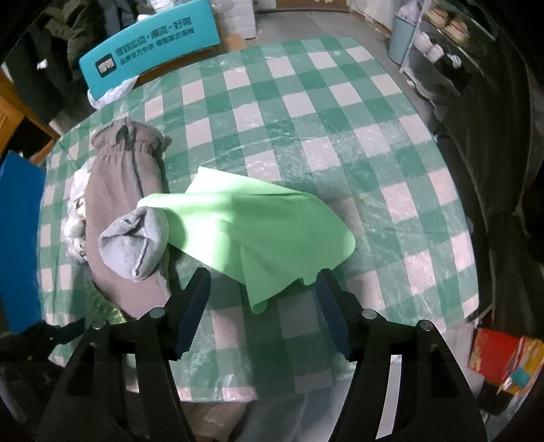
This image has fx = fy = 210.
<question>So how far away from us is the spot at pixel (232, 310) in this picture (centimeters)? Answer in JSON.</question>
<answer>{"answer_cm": 16.0}</answer>
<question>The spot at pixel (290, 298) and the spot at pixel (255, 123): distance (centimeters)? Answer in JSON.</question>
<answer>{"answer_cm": 17.8}</answer>
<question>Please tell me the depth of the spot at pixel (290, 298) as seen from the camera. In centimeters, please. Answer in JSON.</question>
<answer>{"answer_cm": 16.0}</answer>
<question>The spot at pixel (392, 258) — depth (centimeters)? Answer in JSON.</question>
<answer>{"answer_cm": 15.7}</answer>
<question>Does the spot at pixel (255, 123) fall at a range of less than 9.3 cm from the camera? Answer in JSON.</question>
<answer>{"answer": false}</answer>
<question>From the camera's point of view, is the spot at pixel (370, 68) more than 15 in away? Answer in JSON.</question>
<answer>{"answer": false}</answer>
